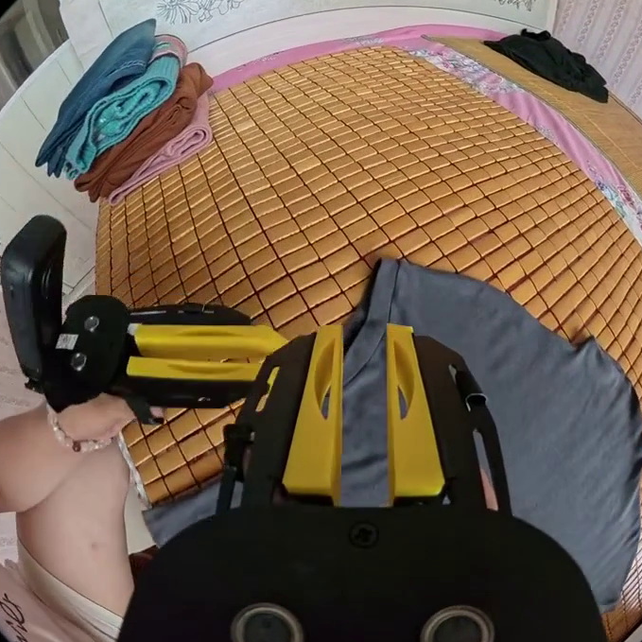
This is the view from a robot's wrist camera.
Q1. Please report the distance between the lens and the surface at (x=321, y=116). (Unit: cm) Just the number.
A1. 38.1

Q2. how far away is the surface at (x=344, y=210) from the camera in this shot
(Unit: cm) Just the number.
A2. 30.5

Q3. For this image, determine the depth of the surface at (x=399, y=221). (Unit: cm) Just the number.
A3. 28.9

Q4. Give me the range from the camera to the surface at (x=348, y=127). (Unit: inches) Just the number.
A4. 14.2

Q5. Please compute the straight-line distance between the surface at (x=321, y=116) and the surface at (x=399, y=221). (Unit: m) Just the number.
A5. 0.270

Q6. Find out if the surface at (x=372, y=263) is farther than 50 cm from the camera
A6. no

